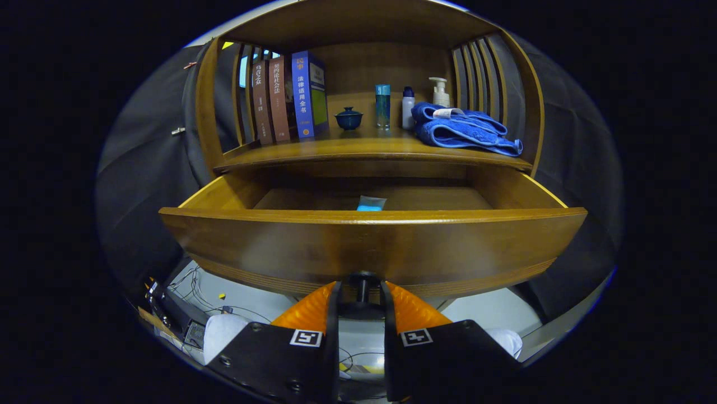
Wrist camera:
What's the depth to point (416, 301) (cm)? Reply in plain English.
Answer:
In this image, the depth of point (416, 301) is roughly 10.3 centimeters.
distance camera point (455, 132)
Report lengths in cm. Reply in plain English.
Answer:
The range from the camera to point (455, 132) is 22.4 centimeters.
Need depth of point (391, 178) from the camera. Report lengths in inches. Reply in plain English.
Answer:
Point (391, 178) appears at a camera distance of 16.3 inches.
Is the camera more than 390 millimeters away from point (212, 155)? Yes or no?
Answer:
No.
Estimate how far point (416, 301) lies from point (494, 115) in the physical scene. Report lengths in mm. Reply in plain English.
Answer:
The estimated distance from point (416, 301) to point (494, 115) is 410 millimeters.
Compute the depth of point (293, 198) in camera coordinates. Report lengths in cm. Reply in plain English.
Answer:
From the viewpoint of this photo, point (293, 198) is 35.1 centimeters away.
